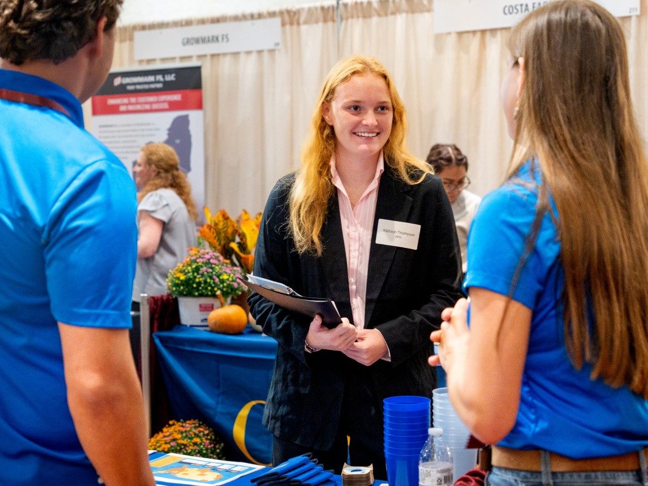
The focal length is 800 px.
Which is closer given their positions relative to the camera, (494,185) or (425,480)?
(425,480)

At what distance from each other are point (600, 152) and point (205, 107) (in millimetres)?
5446

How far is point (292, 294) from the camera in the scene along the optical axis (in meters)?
1.96

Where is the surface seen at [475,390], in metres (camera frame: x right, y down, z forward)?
(0.21, 0.21, 1.12)

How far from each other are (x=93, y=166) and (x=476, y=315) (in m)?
0.56

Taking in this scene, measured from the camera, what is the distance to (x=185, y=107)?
245 inches

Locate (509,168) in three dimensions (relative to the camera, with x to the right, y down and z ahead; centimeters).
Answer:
(28, -11, 122)

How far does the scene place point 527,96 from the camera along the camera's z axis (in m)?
1.20

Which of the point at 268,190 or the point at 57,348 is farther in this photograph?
the point at 268,190

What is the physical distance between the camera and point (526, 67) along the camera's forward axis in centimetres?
121

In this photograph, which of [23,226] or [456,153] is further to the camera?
[456,153]

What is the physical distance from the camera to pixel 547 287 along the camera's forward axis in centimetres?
114

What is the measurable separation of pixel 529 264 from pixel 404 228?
1126mm

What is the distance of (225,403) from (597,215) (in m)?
3.11

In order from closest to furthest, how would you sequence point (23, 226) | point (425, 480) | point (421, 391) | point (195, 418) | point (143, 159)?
1. point (23, 226)
2. point (425, 480)
3. point (421, 391)
4. point (195, 418)
5. point (143, 159)

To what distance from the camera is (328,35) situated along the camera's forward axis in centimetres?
583

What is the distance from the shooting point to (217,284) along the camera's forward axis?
401cm

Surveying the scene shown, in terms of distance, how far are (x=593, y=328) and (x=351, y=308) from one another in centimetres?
114

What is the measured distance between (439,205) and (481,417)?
1.24 m

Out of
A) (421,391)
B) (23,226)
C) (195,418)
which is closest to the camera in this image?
(23,226)

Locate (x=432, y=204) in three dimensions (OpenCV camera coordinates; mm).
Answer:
(311, -111, 2299)

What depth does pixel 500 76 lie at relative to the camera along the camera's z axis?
210 inches

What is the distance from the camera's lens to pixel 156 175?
4.97 meters
